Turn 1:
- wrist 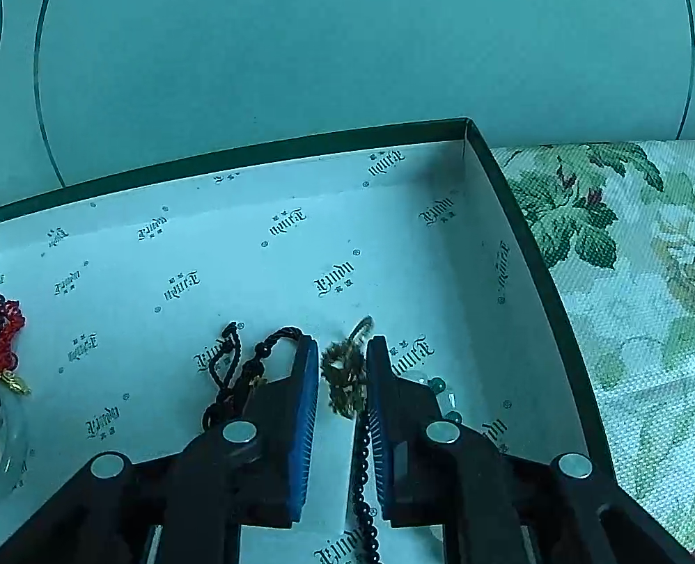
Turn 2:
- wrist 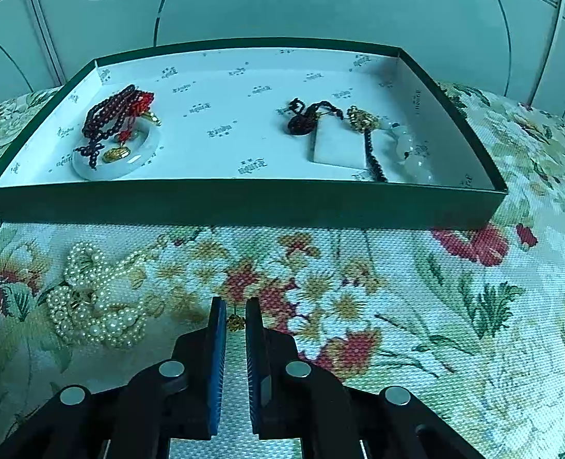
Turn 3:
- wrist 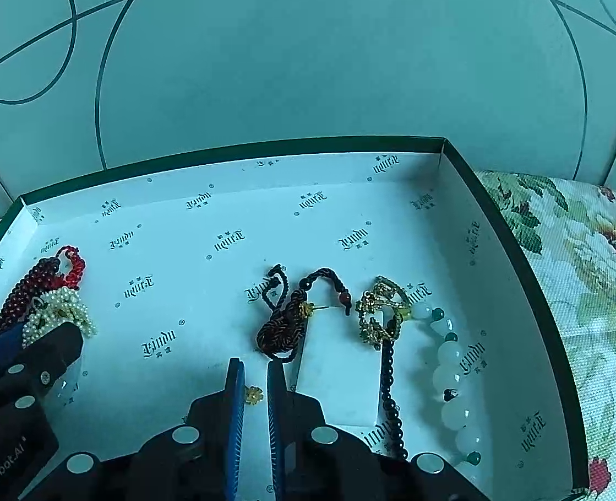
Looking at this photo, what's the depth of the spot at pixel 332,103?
~0.249 m
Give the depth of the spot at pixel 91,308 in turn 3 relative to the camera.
~0.164 m
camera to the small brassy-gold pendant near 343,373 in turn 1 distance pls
~0.145 m
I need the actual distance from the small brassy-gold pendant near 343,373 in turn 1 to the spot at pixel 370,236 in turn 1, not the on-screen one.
~0.071 m
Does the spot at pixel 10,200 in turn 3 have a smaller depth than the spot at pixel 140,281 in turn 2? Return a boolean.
false
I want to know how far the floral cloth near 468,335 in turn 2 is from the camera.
~0.133 m
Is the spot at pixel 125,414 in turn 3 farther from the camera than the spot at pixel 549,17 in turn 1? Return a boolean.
false
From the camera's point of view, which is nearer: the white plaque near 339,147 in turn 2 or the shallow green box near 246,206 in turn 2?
the shallow green box
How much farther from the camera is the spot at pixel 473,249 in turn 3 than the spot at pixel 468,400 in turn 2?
0.064 m
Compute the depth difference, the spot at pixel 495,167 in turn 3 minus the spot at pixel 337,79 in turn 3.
~0.054 m
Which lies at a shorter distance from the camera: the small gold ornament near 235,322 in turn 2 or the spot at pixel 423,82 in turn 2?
the small gold ornament near 235,322 in turn 2
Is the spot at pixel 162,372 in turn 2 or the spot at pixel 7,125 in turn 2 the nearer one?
the spot at pixel 162,372 in turn 2
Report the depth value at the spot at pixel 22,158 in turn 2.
~0.179 m
